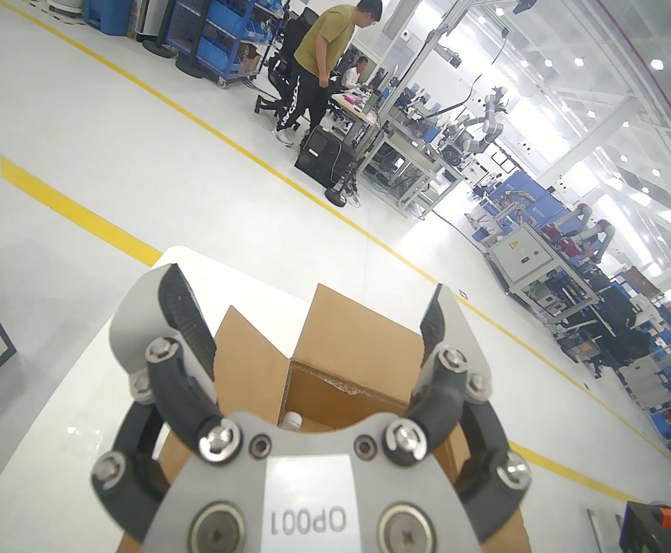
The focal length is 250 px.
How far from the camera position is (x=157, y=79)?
7.662 feet

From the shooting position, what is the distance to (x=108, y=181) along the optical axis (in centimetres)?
136.6

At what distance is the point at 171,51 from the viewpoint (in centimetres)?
272.3

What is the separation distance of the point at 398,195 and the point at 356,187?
1.19m

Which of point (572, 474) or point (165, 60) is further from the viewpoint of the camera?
point (165, 60)

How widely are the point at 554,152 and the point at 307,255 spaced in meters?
7.53

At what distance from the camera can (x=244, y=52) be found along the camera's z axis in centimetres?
294.8

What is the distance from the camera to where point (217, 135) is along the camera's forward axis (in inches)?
90.01

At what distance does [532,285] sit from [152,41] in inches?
247.51

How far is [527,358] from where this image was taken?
2.96 meters

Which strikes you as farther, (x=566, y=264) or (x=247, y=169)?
(x=566, y=264)

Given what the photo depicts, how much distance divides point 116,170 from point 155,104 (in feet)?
3.50

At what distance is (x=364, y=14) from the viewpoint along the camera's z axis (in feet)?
6.96

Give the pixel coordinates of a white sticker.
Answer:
[306,516]

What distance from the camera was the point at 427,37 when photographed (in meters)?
3.30

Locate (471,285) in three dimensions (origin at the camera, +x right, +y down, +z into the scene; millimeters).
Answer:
(2109, 155, 3439)

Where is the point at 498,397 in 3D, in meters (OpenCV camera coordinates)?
(1.571, 1.088, 2.120)

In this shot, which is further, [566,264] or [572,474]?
[566,264]
